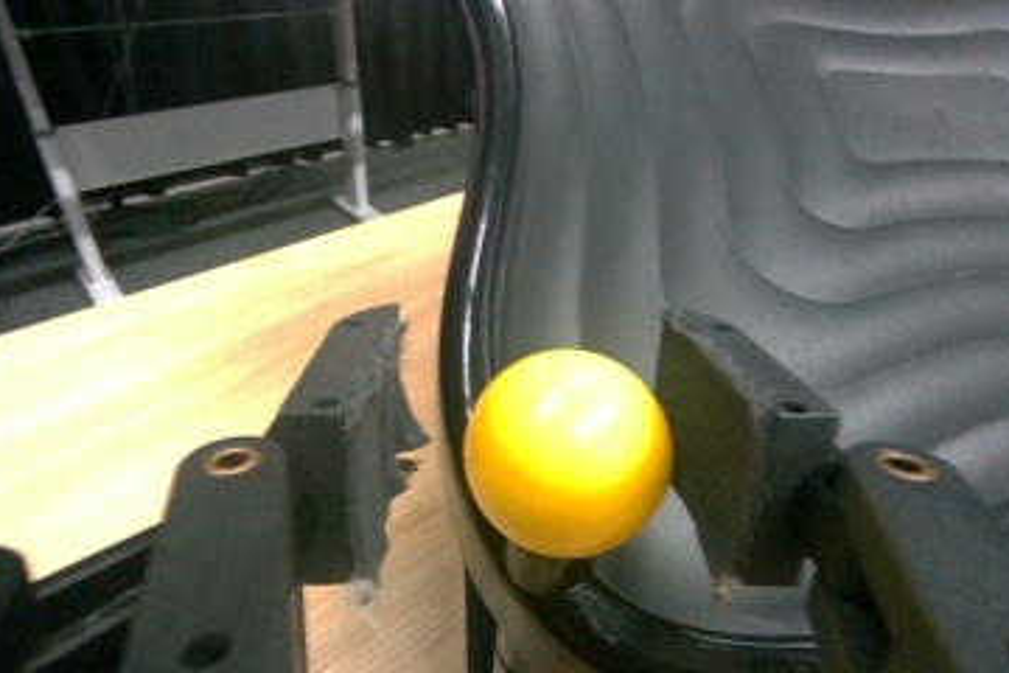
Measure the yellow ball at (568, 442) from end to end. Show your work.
Actual size ≈ 2.9 cm
Edge pixels: (568, 351), (568, 556)
Size in pixels = 556 - 351 = 205 px
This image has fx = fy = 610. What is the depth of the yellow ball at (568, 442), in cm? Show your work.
Depth = focal length · actual size / size in pixels = 610 · 2.9 / 205 = 8.6 cm
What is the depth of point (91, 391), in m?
0.30
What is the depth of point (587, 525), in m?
0.08
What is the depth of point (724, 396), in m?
0.08
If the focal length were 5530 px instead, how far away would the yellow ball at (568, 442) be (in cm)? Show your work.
Depth = focal length · actual size / size in pixels = 5530 · 2.9 / 205 = 78.2 cm
